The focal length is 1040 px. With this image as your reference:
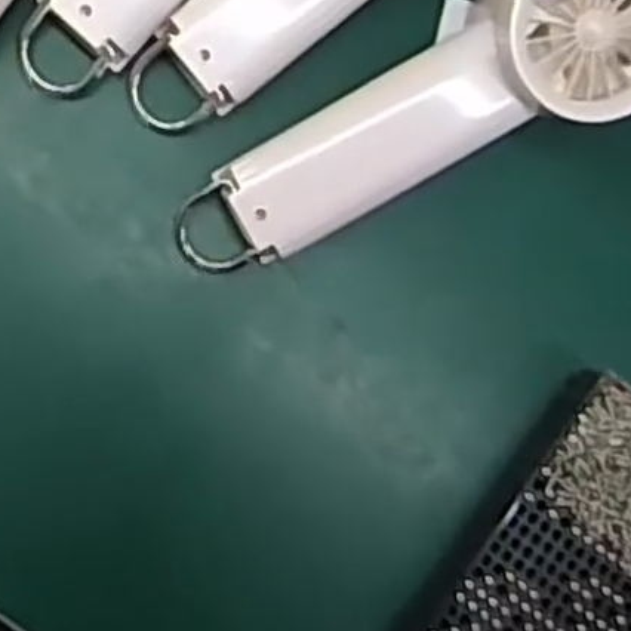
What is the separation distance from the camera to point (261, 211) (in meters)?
0.38

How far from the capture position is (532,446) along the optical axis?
1.372 ft

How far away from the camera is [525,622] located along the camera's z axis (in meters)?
0.41

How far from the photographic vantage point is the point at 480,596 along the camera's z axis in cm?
41.0

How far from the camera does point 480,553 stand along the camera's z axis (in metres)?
0.41

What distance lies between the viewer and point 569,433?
0.41m

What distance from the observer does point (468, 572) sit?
1.342ft

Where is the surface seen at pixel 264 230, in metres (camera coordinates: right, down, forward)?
(-0.019, -0.031, 0.379)

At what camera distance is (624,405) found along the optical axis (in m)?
0.41

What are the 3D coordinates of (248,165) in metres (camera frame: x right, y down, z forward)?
(-0.025, -0.055, 0.380)

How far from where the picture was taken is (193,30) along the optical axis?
1.222 feet
